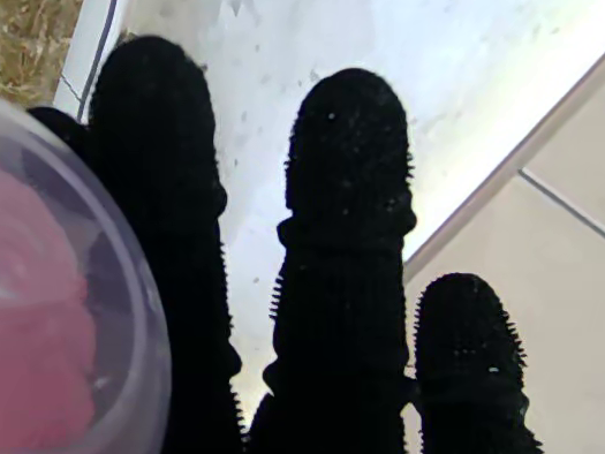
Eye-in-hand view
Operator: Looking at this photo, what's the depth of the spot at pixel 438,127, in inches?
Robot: 15 inches
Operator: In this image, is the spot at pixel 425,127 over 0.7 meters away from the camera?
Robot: No
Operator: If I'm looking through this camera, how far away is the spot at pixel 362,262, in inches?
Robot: 4 inches
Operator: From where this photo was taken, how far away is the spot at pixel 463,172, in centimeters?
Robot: 39 centimeters
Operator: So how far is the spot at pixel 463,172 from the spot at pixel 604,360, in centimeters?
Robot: 14 centimeters
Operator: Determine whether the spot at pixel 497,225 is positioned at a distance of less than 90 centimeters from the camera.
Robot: Yes
